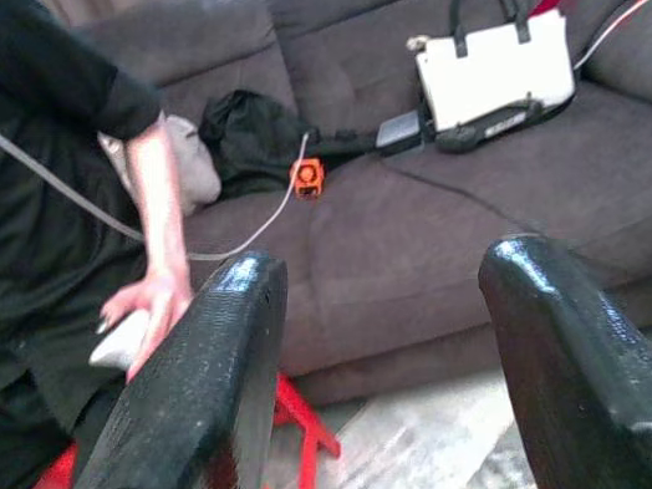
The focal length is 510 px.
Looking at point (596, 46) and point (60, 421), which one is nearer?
point (60, 421)

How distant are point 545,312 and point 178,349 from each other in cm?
5.1

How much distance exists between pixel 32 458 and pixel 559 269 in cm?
74.8

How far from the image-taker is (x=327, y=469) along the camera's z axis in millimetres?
984

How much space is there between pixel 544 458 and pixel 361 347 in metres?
0.824

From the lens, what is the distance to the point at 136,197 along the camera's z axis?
2.127ft

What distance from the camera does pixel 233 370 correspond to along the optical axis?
6.3 cm

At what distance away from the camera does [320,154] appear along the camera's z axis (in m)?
1.107

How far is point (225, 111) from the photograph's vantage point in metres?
1.162

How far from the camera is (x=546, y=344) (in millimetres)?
72

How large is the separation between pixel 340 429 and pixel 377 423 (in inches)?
3.17

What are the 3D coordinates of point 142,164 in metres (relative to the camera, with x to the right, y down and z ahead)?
(-0.229, -0.100, 0.643)

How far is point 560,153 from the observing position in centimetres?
81.0

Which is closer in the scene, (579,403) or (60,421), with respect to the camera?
(579,403)

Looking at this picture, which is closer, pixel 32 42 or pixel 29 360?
pixel 32 42

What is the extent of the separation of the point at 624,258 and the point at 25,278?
828mm

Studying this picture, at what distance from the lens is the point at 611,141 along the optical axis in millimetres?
793

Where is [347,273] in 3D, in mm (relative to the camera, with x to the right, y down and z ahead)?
(36, 47, 842)

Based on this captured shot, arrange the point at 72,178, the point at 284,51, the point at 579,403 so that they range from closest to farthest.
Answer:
the point at 579,403 < the point at 72,178 < the point at 284,51

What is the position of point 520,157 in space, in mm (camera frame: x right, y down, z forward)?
(327, -146, 834)

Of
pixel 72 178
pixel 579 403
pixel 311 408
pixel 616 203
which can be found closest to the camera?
pixel 579 403

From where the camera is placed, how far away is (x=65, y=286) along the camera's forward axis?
62.5 cm

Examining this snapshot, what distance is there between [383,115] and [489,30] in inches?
11.11
